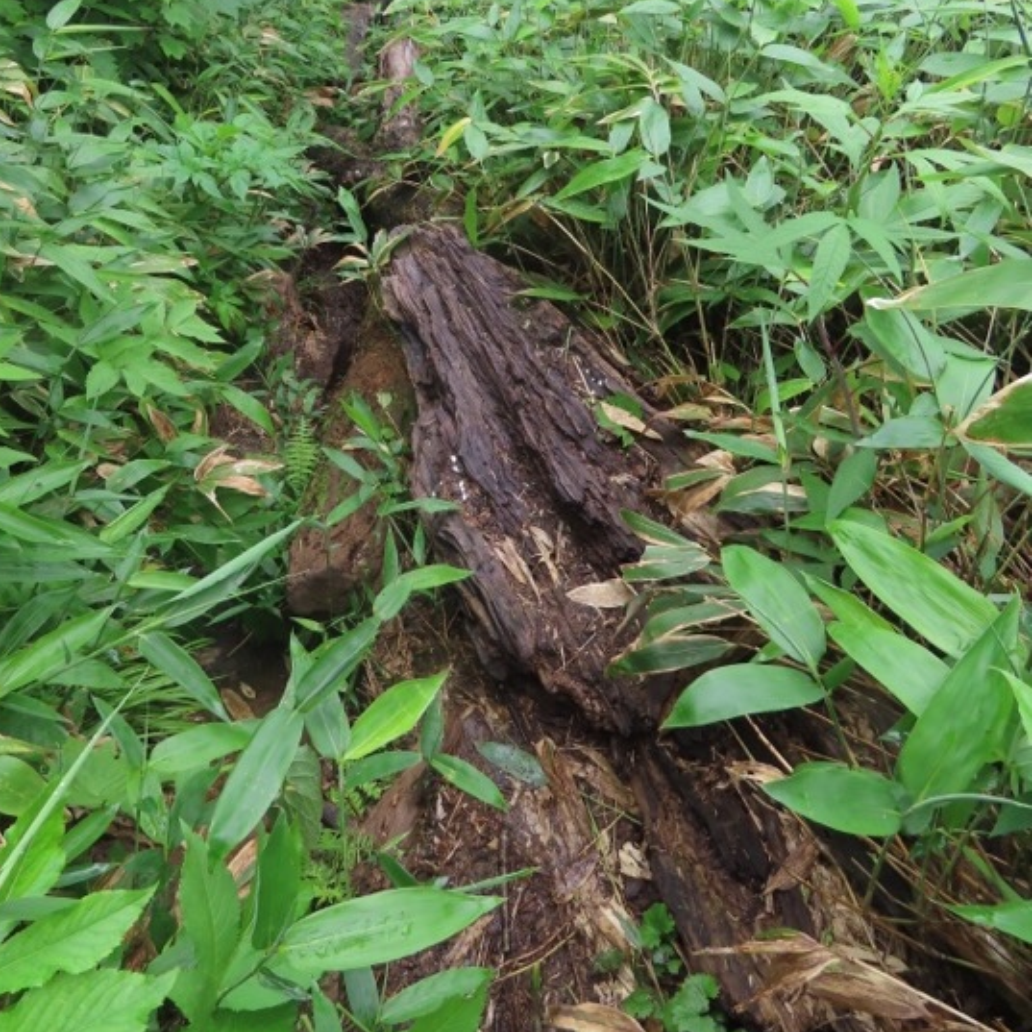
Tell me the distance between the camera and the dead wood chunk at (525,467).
around 5.1ft

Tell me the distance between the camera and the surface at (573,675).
around 4.3ft

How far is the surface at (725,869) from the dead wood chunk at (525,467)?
around 2.0ft

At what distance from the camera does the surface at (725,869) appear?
around 3.7ft

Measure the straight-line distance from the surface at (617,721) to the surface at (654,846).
around 0.5ft

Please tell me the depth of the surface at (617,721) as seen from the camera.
around 4.1ft

